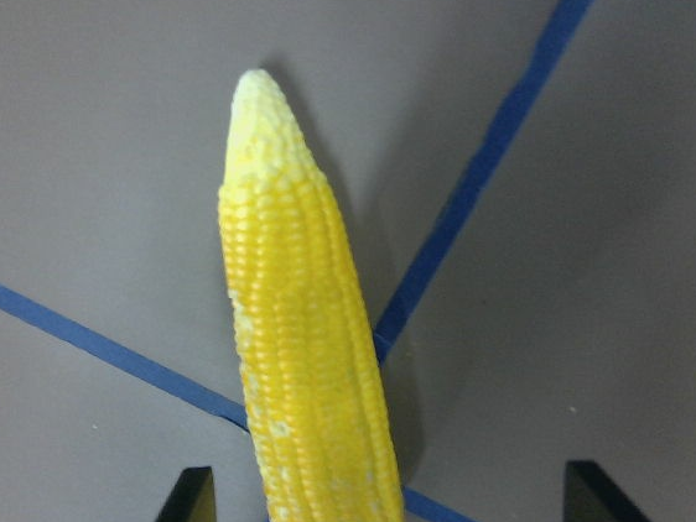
what depth is the spot at pixel x=218, y=429 at
1. 67.1 cm
2. 24.6 cm
3. 40.6 cm
4. 111.0 cm
Answer: 2.
Depth reading at the spot at pixel x=530, y=475?
1. 41.6 cm
2. 24.5 cm
3. 70.7 cm
4. 14.4 cm
Answer: 2.
Guess how far the spot at pixel x=554, y=37 is from the lens.
1. 20.6 cm
2. 35.8 cm
3. 11.9 cm
4. 62.1 cm
Answer: 1.
Straight-line distance, the spot at pixel x=679, y=234 to the spot at pixel x=652, y=31?
1. 11.9 cm
2. 7.5 cm
Answer: 2.
How far off is the spot at pixel x=679, y=234 from whoever took this picture?
1. 22.0 cm
2. 86.6 cm
3. 171.7 cm
4. 43.7 cm
Answer: 1.
